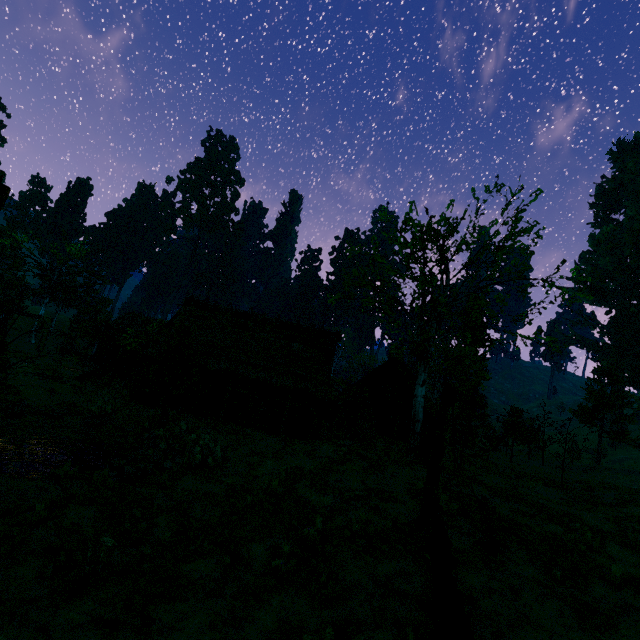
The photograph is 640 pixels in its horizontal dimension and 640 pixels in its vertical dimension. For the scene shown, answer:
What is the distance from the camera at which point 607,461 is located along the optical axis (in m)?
48.9

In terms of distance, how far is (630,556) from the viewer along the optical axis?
9.73m

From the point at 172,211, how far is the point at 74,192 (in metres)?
21.2

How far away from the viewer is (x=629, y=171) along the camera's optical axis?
6050 cm

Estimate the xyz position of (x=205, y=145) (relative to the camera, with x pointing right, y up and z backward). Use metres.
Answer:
(-26.43, 40.28, -73.88)

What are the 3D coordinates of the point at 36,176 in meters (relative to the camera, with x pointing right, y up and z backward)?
(-54.62, 27.65, -61.66)

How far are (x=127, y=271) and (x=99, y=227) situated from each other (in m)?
12.3

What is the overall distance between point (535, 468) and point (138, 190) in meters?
92.8

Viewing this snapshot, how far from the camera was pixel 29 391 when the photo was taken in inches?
710

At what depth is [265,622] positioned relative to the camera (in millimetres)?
5316

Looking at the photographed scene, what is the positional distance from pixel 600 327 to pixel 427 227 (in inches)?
2765

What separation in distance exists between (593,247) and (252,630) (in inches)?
3545

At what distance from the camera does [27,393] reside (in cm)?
1775

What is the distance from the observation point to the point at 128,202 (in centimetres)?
7619

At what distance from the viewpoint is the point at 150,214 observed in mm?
76938

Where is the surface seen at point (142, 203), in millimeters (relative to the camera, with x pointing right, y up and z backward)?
(-43092, 28283, -77688)

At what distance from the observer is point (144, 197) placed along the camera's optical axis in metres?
78.2
